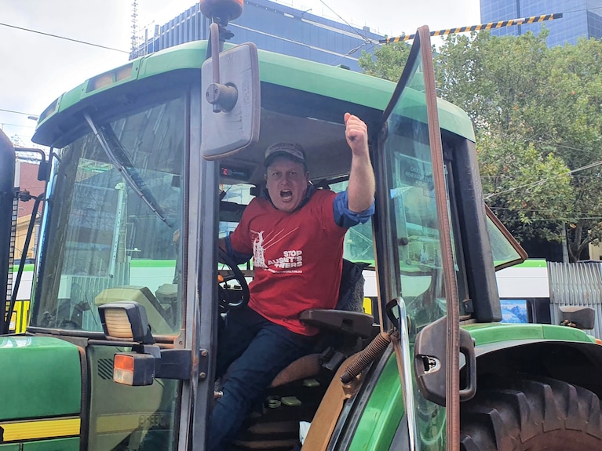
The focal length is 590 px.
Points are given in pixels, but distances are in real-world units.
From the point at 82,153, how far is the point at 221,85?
1032 mm

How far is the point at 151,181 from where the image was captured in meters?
2.06

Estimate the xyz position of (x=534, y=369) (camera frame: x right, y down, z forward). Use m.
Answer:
(1.06, 0.65, 2.68)

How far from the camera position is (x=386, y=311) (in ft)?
6.78

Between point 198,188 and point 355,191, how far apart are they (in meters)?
0.57

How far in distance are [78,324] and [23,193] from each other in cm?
68

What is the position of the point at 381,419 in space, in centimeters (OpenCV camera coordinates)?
(27, 65, 200)

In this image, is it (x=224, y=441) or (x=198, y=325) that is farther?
(x=224, y=441)

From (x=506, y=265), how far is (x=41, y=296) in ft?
7.28

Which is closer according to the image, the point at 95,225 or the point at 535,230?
the point at 95,225

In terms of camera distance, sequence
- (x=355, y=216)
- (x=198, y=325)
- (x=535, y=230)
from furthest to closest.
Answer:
(x=535, y=230)
(x=355, y=216)
(x=198, y=325)

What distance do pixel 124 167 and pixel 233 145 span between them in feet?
2.29

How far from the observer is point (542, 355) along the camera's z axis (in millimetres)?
2657

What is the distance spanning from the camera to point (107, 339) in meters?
1.93

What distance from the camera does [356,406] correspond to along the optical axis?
6.93 feet

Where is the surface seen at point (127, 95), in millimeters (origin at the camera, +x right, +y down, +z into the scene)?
(-610, -458, 2075)

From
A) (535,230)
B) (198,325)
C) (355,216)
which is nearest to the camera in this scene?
(198,325)

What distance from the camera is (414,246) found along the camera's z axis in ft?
6.68

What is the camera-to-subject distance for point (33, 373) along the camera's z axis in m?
1.88

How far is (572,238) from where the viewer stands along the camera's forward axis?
18.1 metres

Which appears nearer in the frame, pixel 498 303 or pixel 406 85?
pixel 406 85

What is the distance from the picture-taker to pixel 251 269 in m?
3.49

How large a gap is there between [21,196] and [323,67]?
1399 millimetres
